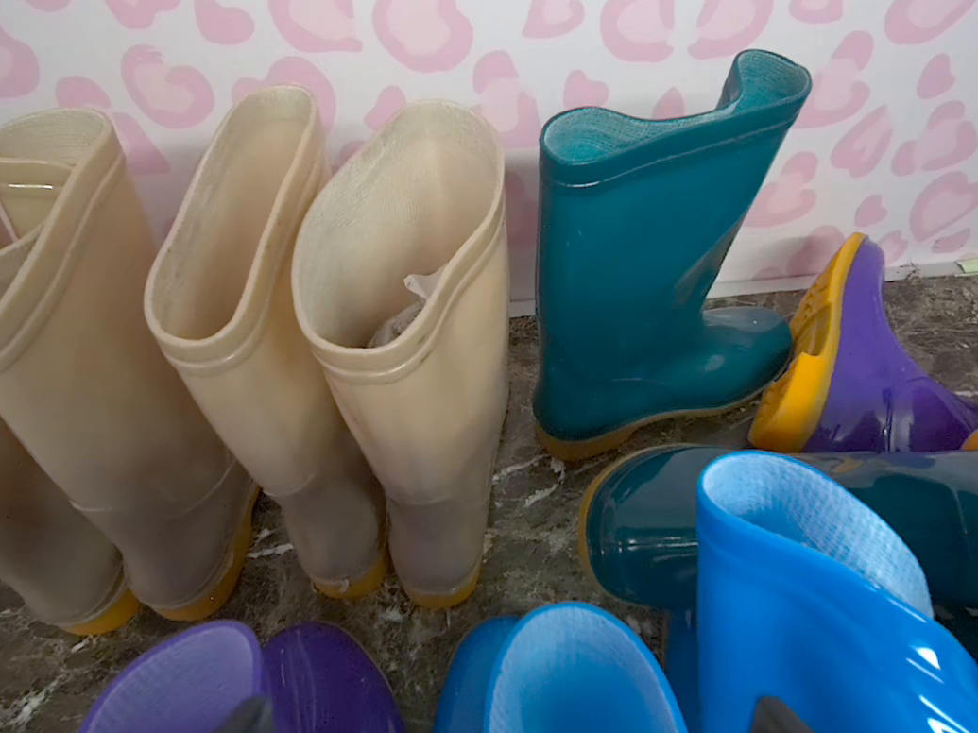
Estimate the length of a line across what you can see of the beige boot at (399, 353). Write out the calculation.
Actual size ≈ 25.6 cm
Edge pixels: (399, 112), (399, 578)
Size in pixels = 578 - 112 = 466 px
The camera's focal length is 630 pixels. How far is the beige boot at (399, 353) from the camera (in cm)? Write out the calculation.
Distance from the camera = focal length × actual size / size in pixels = 630 × 25.6 / 466 = 34.6 cm
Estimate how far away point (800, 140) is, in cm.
56.1
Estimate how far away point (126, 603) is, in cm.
41.7
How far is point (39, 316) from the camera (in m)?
0.24
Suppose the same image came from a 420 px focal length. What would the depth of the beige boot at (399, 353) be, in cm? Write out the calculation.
Distance from the camera = focal length × actual size / size in pixels = 420 × 25.6 / 466 = 23.1 cm
